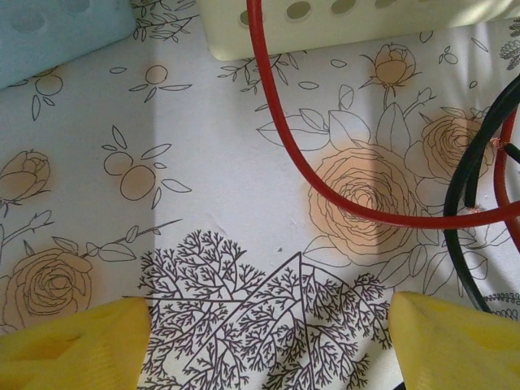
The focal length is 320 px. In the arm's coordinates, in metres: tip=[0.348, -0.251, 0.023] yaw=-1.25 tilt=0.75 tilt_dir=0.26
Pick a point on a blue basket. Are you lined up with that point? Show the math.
Blue basket: pixel (44, 32)
Spot straight below the gripper: (267, 310)
Error right in the image ≈ -0.071 m
Error up in the image ≈ 0.085 m
Image right, in the arm's axes = (cos(yaw), sin(yaw)) = (cos(-1.25), sin(-1.25)) = (0.315, -0.949)
Image up, in the arm's axes = (-sin(yaw), cos(yaw)) = (0.949, 0.315)
Move = error right * image right + error up * image up = -0.071 * (0.315, -0.949) + 0.085 * (0.949, 0.315) = (0.058, 0.094) m
Goal = tip + move = (0.348, -0.251) + (0.058, 0.094) = (0.406, -0.157) m
Distance to move = sqrt(0.058^2 + 0.094^2) = 0.110 m
Lined up (within 0.02 m)? 0.110 >= 0.02, so no
